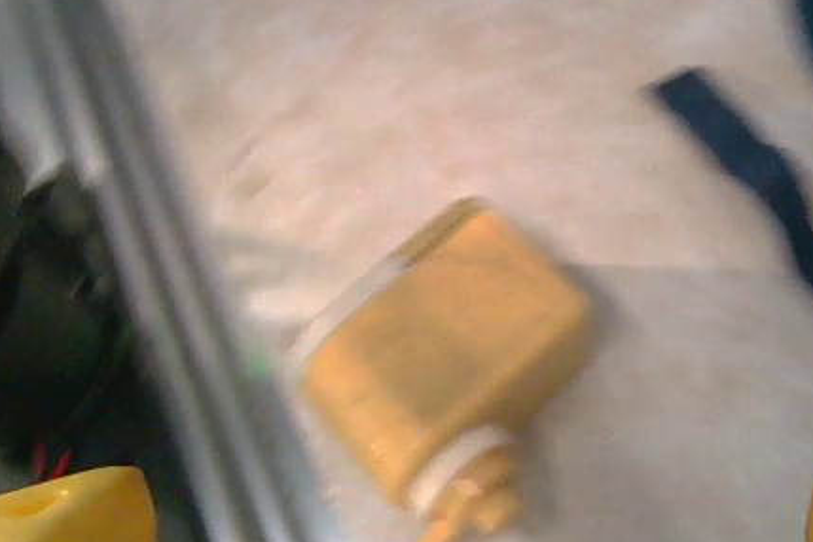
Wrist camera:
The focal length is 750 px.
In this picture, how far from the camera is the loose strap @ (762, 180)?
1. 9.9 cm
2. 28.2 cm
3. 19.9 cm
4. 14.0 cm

2

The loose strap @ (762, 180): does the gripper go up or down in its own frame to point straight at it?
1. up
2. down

2

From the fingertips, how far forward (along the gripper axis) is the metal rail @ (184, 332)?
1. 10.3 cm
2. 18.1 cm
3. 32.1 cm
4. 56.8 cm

2

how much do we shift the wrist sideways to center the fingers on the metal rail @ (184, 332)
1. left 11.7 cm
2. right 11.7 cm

1

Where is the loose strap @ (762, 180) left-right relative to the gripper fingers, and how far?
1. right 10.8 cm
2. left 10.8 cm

1

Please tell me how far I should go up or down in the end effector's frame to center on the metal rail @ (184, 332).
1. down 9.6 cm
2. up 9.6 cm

1

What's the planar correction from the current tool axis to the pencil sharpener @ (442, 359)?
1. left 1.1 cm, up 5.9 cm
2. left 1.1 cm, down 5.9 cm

2

